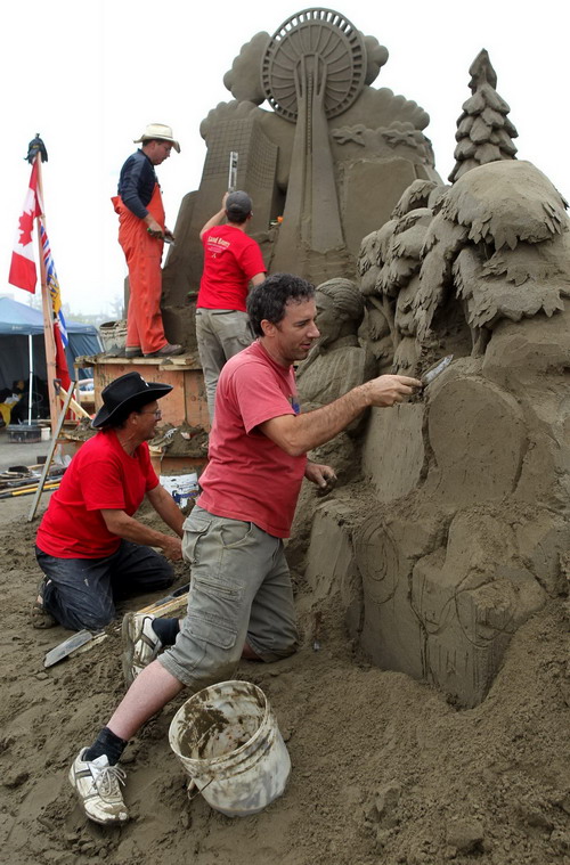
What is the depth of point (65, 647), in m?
2.905
